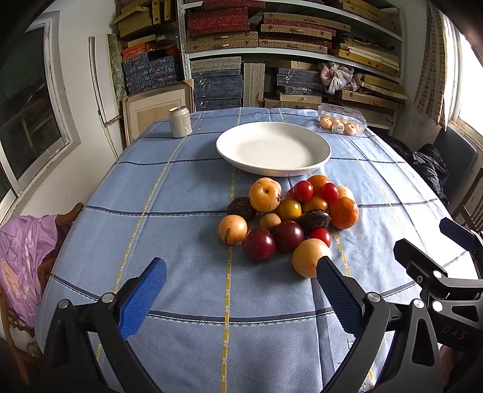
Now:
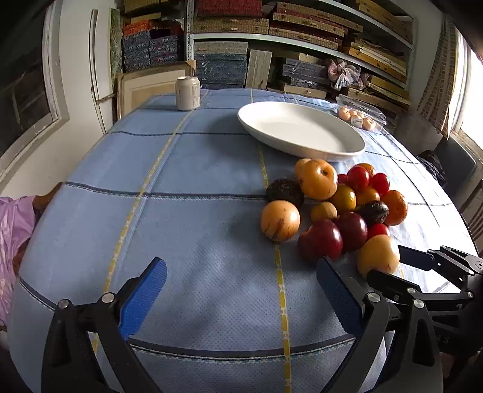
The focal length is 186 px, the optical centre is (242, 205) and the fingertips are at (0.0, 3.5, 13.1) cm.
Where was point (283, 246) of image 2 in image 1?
[235, 248]
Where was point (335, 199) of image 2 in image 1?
[279, 210]
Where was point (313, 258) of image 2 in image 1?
[250, 256]
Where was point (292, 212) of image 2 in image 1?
[239, 223]
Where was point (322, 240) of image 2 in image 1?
[255, 244]
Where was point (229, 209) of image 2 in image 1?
[201, 222]
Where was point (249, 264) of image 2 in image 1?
[209, 260]
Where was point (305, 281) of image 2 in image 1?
[247, 273]
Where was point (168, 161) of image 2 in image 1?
[163, 187]
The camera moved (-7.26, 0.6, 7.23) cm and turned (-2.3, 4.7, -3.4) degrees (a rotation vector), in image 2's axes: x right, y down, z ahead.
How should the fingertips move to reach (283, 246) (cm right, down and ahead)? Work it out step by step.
In image 1: (235, 248)
Lens distortion: small
Without the rotation = (235, 248) rotated by (2.3, -4.7, 3.4) degrees = (217, 240)
Shift in x = 217 - 283 = -66 px
Pixels from centre = 217 - 242 = -25 px
Depth = (focal length * move right - pixels from centre * move ahead) / shift = (186 * (-7.26) - (-25) * 7.23) / (-66) = (-1350.36 - (-180.75)) / (-66) = -1169.61 / (-66) = 17.7 cm
Right of the camera = (x - centre x) * depth / focal length = (283 - 242) * 17.7 / 186 = 3.9 cm
Down from the camera = (y - centre y) * depth / focal length = (246 - 205) * 17.7 / 186 = 3.9 cm
Offset = (right, down, depth) - fingertips = (3.9, 3.9, 17.7) - (0.0, 3.5, 13.1) = (3.9, 0.4, 4.6) cm
Would closing now pinch that exact spot? no
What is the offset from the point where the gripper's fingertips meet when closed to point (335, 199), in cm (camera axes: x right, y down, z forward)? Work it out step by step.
In image 1: (279, 210)
Lens distortion: too large to triangulate
Estimated depth ≈ 19.1 cm
Right of the camera ≈ 10.4 cm
Down from the camera ≈ -0.7 cm
Offset = (right, down, depth) - fingertips = (10.4, -0.7, 19.1) - (0.0, 3.5, 13.1) = (10.4, -4.2, 6.0) cm
Would closing now pinch that exact spot? no
